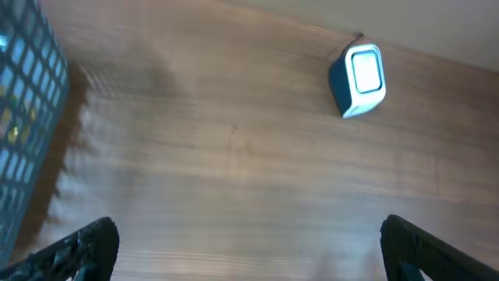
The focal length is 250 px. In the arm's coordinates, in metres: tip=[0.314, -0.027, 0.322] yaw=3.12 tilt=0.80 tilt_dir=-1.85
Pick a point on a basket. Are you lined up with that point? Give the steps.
Basket: pixel (23, 117)
Spot straight below the gripper: (196, 223)
Offset right in the picture ~ -0.208 m
Offset up in the picture ~ 0.114 m
Picture right, in the arm's axes = (cos(yaw), sin(yaw)) = (cos(3.12), sin(3.12)) = (-1.000, 0.022)
Picture up, in the arm's axes = (-sin(yaw), cos(yaw)) = (-0.022, -1.000)
Move = offset right * picture right + offset up * picture up = -0.208 * (-1.000, 0.022) + 0.114 * (-0.022, -1.000) = (0.205, -0.119) m
Goal = tip + move = (0.314, -0.027) + (0.205, -0.119) = (0.519, -0.146) m
Distance to move = sqrt(0.205**2 + (-0.119)**2) = 0.237 m
Lined up (within 0.02 m)? 0.237 >= 0.02, so no
